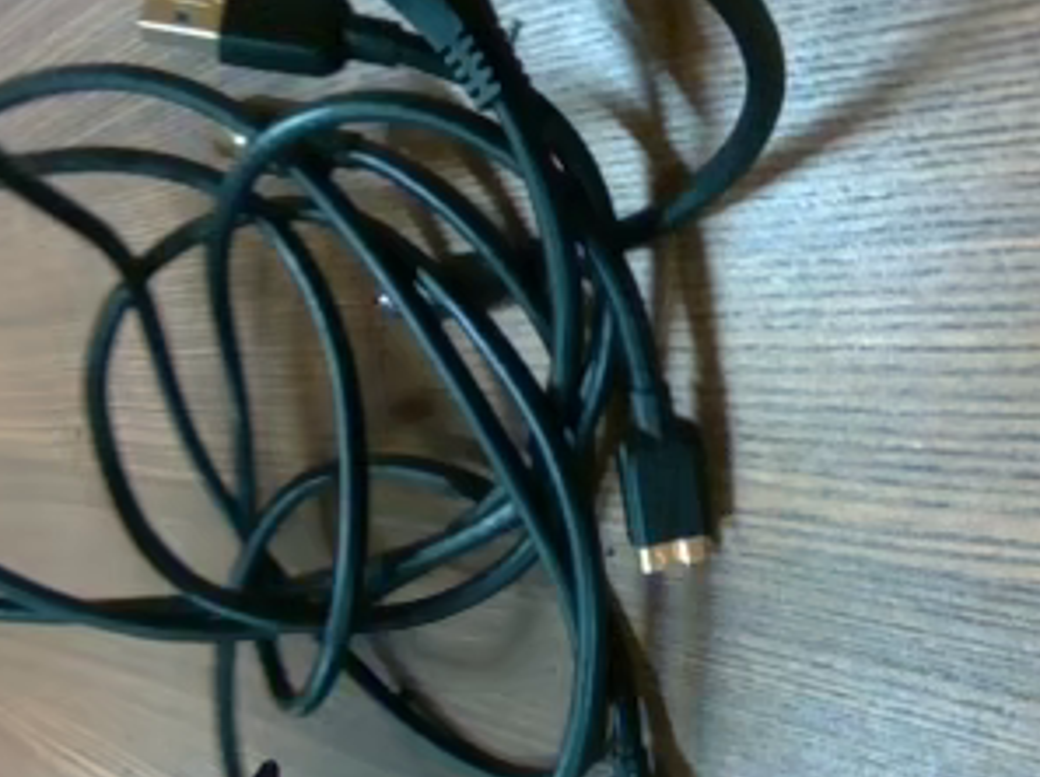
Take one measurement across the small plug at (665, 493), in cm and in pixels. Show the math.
Real span ≈ 2.4 cm
Edge pixels: (658, 434), (674, 566)
Span in pixels = √((674 − 658)² + (566 − 434)²) = 133 px
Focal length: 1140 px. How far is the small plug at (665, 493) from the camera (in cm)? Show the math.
Distance = focal length × real span ÷ span in pixels = 1140 × 2.4 ÷ 133 = 20.6 cm
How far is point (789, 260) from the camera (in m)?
0.183
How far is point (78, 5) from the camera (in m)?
0.321
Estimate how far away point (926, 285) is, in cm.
16.9
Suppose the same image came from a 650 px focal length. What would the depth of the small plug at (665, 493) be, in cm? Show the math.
Distance = focal length × real span ÷ span in pixels = 650 × 2.4 ÷ 133 = 11.7 cm
